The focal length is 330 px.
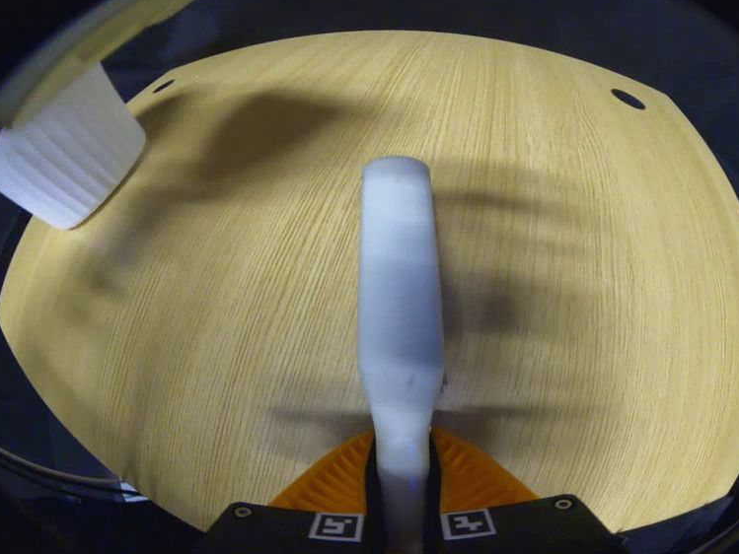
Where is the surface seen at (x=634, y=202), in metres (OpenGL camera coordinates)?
(0.186, 0.069, -0.169)

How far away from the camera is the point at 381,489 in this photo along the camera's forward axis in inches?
3.63

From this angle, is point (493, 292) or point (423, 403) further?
point (493, 292)

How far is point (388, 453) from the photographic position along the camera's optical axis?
9.9 centimetres

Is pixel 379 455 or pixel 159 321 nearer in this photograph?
pixel 379 455

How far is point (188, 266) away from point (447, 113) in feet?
0.73

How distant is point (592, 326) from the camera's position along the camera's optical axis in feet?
0.47

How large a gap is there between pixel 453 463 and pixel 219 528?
0.265 ft

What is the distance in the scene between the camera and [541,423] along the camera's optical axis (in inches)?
5.05

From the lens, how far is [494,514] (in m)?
0.06

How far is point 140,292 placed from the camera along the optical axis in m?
0.19

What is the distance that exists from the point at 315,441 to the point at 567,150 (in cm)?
27.0

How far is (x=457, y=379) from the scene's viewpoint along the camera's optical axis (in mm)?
143

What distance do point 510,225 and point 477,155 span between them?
0.06m

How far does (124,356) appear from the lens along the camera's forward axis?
0.570 feet

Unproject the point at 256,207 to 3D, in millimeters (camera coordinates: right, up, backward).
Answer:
(-74, 54, -201)

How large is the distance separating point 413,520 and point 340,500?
0.04 meters

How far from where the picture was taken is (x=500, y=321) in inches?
5.94

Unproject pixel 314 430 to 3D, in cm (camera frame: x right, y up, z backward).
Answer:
(-2.8, -8.5, -14.2)

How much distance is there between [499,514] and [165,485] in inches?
8.02

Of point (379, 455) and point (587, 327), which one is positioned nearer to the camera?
point (379, 455)
